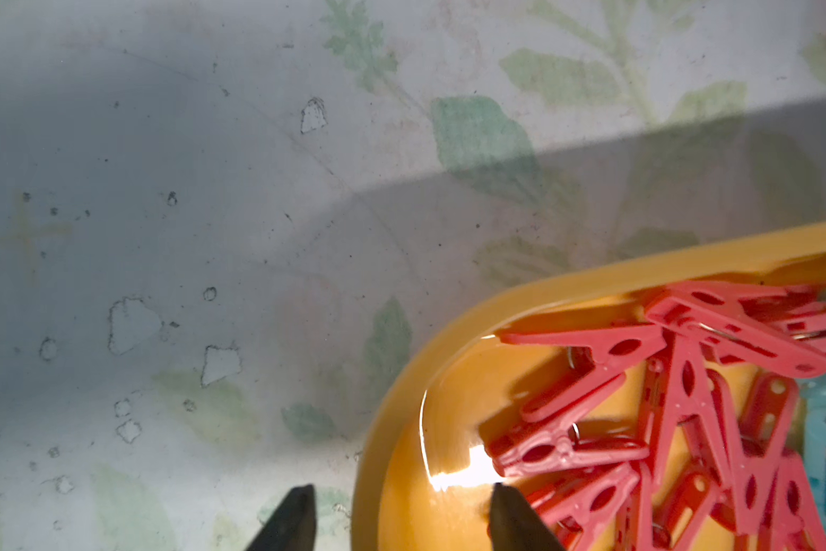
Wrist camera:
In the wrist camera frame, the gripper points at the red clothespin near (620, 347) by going up.
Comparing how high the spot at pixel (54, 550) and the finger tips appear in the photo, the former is lower.
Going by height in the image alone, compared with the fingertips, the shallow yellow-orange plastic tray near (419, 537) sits lower.
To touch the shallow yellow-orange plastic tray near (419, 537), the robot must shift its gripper 0.006 metres to the right, 0.043 metres down and 0.013 metres forward.
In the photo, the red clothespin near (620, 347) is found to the right of the gripper.
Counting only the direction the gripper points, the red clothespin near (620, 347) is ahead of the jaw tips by 0.038 metres.
